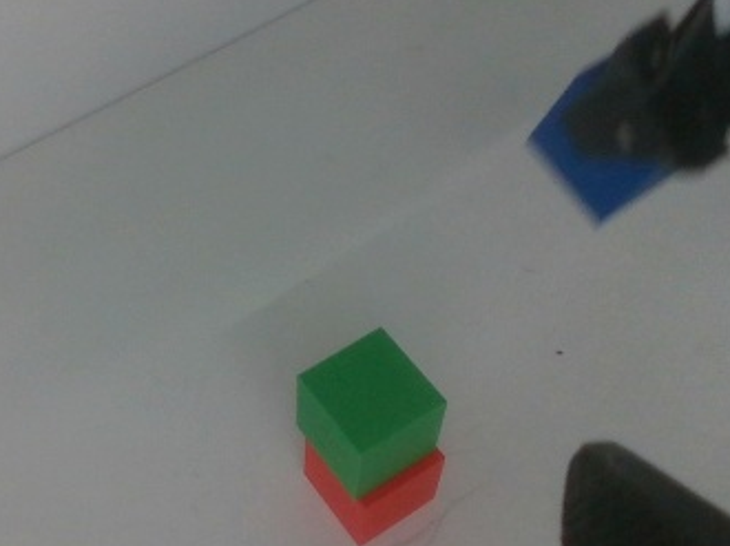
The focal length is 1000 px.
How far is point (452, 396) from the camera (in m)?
0.575
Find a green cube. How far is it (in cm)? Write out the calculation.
Location: (370, 401)
Edges: (315, 447), (424, 375)
Size in pixels = sqrt((424 - 315)**2 + (447 - 375)**2) = 131 px
Real size ~ 6.4 cm
Depth = focal length * real size / size in pixels = 1000 * 6.4 / 131 = 48.9 cm
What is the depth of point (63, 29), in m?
0.656
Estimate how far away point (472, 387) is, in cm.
57.8
